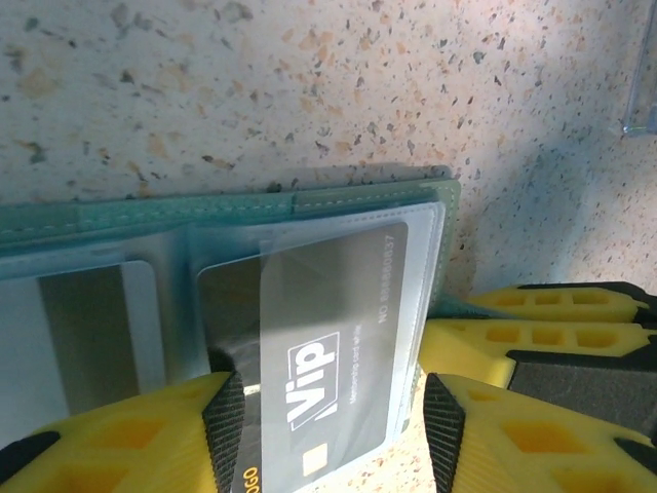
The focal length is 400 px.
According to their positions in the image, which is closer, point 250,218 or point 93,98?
point 93,98

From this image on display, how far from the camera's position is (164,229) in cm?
7.9

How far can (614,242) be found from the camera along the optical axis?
21.0 centimetres

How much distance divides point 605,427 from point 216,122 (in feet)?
0.292

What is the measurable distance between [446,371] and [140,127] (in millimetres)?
107

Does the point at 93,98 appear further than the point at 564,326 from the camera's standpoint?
No

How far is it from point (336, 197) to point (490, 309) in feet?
0.234

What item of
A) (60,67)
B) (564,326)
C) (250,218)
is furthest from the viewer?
(564,326)

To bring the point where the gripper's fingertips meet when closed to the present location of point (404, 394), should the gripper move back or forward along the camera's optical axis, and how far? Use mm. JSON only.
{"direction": "forward", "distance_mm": 44}

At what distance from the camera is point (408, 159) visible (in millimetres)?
113

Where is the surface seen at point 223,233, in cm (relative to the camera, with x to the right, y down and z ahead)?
(-2.1, -0.2, 8.1)

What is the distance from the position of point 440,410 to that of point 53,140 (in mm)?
89

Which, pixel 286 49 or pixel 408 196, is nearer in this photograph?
pixel 286 49

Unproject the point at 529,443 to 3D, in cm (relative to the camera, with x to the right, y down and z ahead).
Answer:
(3.6, 3.5, 7.1)

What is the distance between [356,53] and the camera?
93mm

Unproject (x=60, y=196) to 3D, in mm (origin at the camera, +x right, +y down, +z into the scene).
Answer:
(-49, -9, 72)

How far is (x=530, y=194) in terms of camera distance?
0.152m

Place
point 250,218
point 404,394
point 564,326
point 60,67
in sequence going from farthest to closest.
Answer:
point 404,394 → point 564,326 → point 250,218 → point 60,67

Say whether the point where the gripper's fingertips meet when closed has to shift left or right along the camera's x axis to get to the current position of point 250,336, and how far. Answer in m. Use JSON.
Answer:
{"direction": "left", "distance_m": 0.019}

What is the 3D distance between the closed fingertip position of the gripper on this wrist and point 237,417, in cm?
2.3

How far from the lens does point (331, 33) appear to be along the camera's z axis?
0.289 feet

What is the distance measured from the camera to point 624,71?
155 mm

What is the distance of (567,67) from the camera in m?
0.135

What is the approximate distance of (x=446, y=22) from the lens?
10.3 centimetres

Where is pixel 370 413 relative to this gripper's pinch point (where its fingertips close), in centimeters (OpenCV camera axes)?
(1.2, 2.0, 3.6)

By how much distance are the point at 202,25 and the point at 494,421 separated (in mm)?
88

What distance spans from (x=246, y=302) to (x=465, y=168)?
82mm
